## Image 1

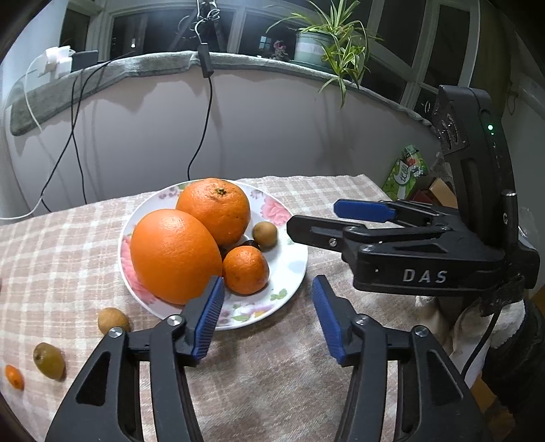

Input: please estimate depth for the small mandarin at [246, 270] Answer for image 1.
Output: 6.1 inches
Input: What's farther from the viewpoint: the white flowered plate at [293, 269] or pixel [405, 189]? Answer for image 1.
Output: pixel [405, 189]
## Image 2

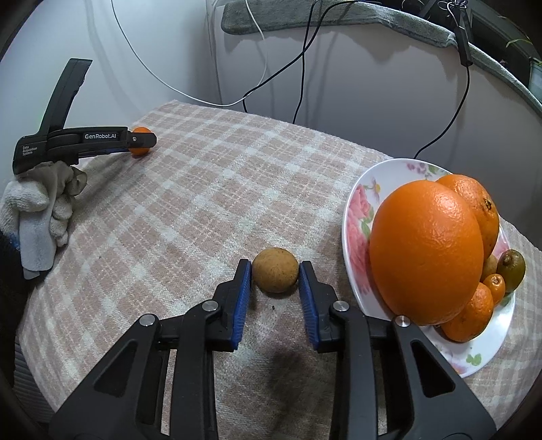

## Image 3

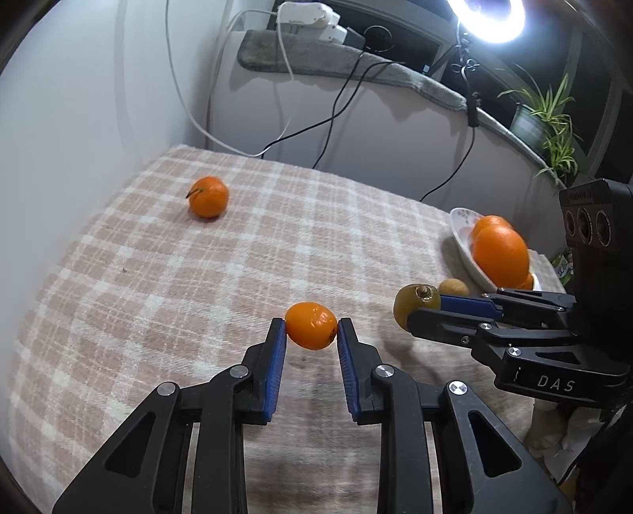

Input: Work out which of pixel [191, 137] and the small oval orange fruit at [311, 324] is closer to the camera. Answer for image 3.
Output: the small oval orange fruit at [311, 324]
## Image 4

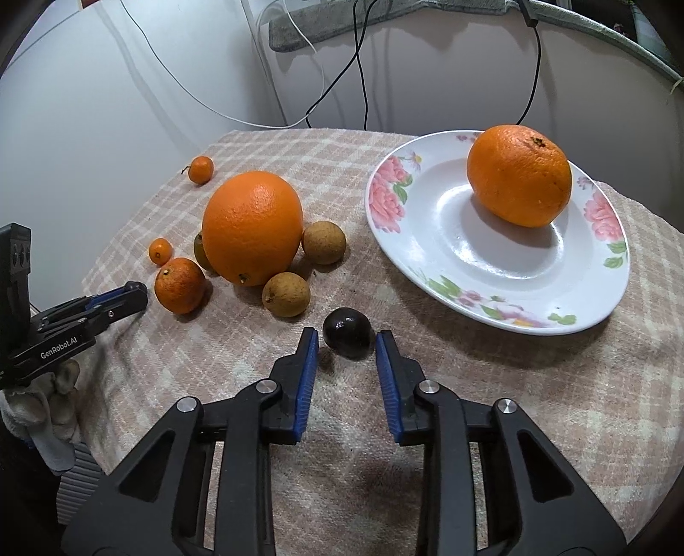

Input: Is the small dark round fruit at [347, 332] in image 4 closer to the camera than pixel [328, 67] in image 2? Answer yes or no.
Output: yes
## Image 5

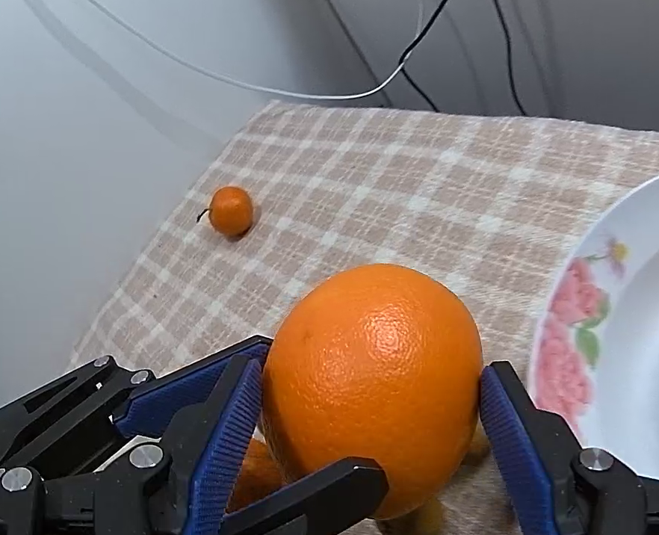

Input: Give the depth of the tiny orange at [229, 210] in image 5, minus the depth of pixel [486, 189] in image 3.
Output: -5.2 inches
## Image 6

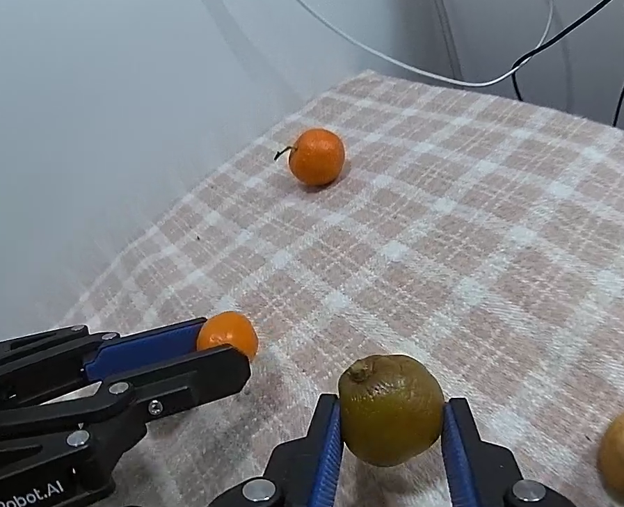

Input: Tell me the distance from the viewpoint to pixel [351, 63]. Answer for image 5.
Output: 21.5 inches
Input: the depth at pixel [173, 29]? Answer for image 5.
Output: 15.3 inches
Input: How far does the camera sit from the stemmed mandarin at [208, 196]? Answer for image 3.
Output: 7.4 inches
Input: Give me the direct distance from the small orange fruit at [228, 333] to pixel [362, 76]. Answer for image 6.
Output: 12.4 inches
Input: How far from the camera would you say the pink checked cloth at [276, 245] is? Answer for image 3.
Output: 7.9 inches
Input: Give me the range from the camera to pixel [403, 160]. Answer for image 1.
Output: 26.0 inches
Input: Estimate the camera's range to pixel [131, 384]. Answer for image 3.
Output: 3.8 inches
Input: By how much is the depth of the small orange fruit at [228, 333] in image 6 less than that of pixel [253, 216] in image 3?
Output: 2.1 inches
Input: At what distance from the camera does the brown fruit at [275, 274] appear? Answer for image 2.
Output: 4.4 inches
